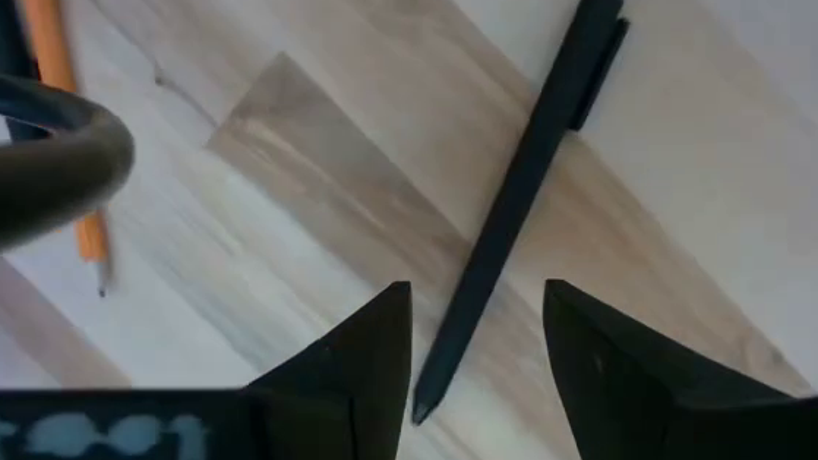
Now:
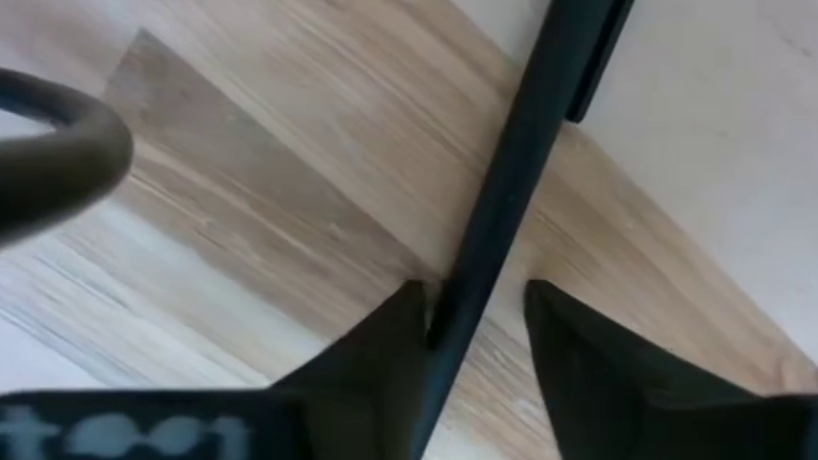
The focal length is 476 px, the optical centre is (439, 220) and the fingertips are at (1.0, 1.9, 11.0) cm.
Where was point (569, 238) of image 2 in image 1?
[572, 222]
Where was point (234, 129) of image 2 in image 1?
[334, 125]
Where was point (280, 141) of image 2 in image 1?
[366, 136]
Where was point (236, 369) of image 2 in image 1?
[304, 314]
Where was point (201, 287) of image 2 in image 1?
[289, 243]
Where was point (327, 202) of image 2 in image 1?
[393, 183]
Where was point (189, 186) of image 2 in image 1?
[293, 163]
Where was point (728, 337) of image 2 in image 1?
[697, 315]
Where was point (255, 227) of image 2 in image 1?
[337, 198]
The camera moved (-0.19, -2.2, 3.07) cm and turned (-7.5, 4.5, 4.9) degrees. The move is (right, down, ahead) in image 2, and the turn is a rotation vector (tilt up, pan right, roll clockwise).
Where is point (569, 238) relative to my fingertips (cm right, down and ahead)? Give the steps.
In image 1: (572, 222)
Lens distortion: small
With the camera's turn undone = (572, 222) rotated by (7.5, -4.5, -4.9) degrees = (531, 150)
Parallax in y = 150 - 238 = -88 px
Pixels from centre = 150 - 220 = -70 px
Depth = (focal length × move down - pixels from centre × move ahead) / parallax = (476 × (-2.2) - (-70) × 3.07) / (-88) = (-1047.2 - (-214.9)) / (-88) = -832.3 / (-88) = 9.5 cm
Right of the camera = (x - centre x) × depth / focal length = (569 - 439) × 9.5 / 476 = 2.6 cm
Down from the camera = (y - centre y) × depth / focal length = (238 - 220) × 9.5 / 476 = 0.4 cm
From the fingertips = (right, down, depth) - fingertips = (2.6, 0.4, 9.5) - (1.0, 1.9, 11.0) = (1.6, -1.5, -1.5) cm
Would closing now pinch that exact spot? no
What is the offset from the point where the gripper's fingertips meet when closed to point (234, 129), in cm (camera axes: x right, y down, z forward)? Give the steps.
In image 1: (334, 125)
Lens distortion: small
With the camera's turn undone = (334, 125) rotated by (7.5, -4.5, -4.9) degrees = (279, 67)
Parallax in y = 67 - 129 = -62 px
Pixels from centre = 67 - 220 = -153 px
Depth = (focal length × move down - pixels from centre × move ahead) / parallax = (476 × (-2.2) - (-153) × 3.07) / (-62) = (-1047.2 - (-469.71)) / (-62) = -577.49 / (-62) = 9.3 cm
Right of the camera = (x - centre x) × depth / focal length = (234 - 439) × 9.3 / 476 = -4.0 cm
Down from the camera = (y - centre y) × depth / focal length = (129 - 220) × 9.3 / 476 = -1.8 cm
From the fingertips = (right, down, depth) - fingertips = (-4.0, -1.8, 9.3) - (1.0, 1.9, 11.0) = (-5.0, -3.7, -1.7) cm
Would closing now pinch that exact spot? no
